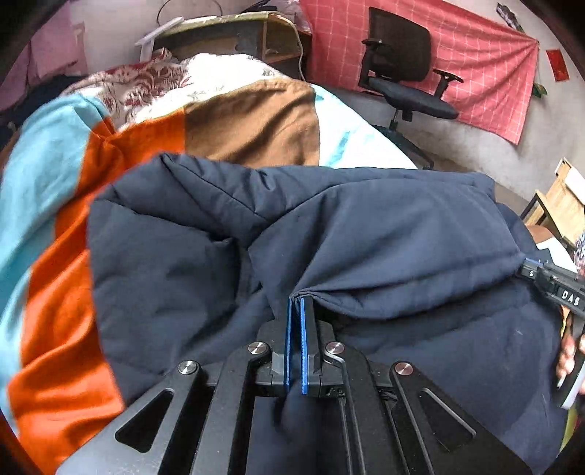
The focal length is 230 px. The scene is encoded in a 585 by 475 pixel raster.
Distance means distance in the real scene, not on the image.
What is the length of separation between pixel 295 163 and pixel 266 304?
0.498ft

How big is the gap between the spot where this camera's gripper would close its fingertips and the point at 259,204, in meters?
0.063

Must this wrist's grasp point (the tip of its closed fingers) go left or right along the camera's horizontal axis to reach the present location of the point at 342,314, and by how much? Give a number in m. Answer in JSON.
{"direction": "right", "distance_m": 0.026}

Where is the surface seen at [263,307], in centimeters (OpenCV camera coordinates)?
(-1.8, 3.5, 12.6)

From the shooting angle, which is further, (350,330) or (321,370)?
(350,330)

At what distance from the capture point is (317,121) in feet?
0.748

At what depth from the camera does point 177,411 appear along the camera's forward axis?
4.4cm

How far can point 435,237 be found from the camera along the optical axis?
118 mm

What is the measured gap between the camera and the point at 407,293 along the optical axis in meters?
0.111

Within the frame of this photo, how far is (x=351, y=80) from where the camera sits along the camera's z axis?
1.154m

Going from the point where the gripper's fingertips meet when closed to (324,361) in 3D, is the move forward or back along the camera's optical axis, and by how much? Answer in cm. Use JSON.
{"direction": "back", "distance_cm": 5.7}

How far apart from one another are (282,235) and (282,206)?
0.71 inches

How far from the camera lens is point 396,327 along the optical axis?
0.111m

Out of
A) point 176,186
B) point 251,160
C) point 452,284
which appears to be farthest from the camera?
point 251,160

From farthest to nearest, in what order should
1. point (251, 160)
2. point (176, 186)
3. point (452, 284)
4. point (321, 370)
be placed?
point (251, 160) > point (176, 186) > point (452, 284) > point (321, 370)

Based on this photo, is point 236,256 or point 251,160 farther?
point 251,160

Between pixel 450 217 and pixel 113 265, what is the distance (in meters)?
0.229

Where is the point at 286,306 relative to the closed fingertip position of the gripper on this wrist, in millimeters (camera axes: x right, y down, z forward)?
(-4, -2, -11)

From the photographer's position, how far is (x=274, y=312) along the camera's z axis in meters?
0.122

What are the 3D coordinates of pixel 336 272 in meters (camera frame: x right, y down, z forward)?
(0.023, 0.014, 0.119)

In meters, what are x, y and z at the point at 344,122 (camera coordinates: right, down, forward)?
(0.062, -0.148, 0.238)

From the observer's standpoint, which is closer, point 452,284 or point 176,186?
point 452,284

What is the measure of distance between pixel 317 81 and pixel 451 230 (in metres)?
1.518

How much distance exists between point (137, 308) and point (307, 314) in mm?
104

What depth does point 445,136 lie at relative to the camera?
1.309 metres

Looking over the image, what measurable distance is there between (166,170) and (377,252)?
0.145 meters

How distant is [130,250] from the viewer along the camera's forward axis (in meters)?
0.121
